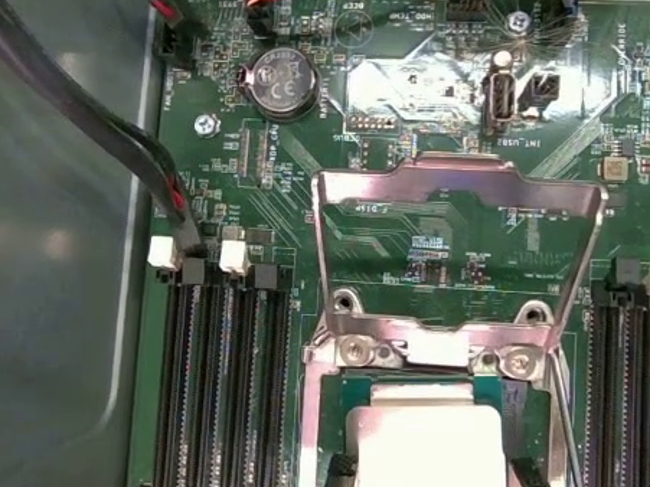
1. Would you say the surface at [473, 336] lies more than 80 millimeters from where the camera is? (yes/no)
yes
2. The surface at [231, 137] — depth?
around 179 millimeters
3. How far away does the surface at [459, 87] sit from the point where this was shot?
around 168 millimeters
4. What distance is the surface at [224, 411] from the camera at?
around 173 millimeters
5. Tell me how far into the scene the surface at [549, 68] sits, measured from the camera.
around 164 millimeters
